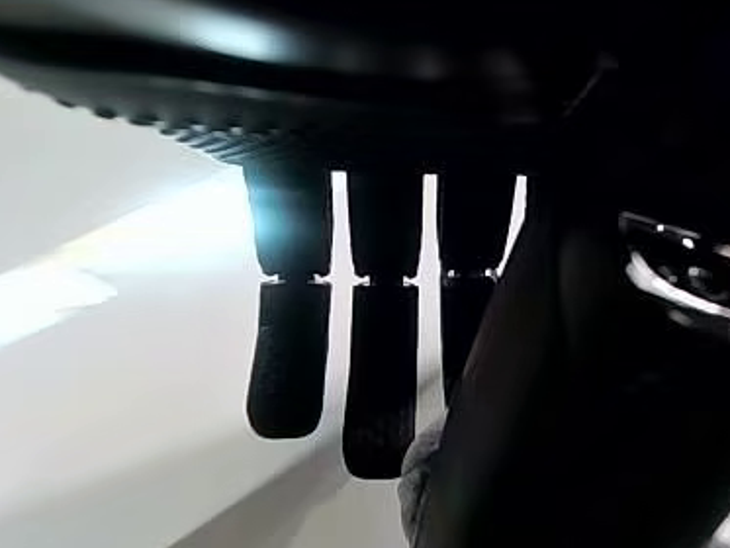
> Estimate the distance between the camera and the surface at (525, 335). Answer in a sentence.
From where the picture was taken, the surface at (525, 335) is about 6.3 centimetres away.
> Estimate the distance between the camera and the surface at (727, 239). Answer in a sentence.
From where the picture was taken, the surface at (727, 239) is about 5.9 centimetres away.
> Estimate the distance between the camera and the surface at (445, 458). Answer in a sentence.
From where the picture was taken, the surface at (445, 458) is about 7.9 centimetres away.
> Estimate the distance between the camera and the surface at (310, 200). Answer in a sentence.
From where the picture was taken, the surface at (310, 200) is about 11.3 centimetres away.
